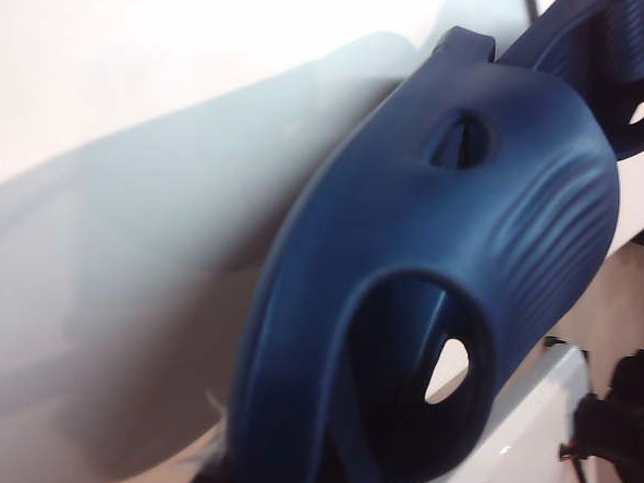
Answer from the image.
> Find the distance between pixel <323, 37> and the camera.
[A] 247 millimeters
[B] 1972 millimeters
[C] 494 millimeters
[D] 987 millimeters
[A]
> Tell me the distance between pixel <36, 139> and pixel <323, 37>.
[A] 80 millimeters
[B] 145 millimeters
[B]
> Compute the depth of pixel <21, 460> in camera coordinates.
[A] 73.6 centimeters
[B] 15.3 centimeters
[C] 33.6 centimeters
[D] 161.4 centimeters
[B]
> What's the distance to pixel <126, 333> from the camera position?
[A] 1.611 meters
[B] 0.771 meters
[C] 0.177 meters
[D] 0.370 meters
[C]
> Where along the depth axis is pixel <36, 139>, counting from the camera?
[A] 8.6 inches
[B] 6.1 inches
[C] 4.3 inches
[B]
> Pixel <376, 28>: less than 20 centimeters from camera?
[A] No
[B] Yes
[A]
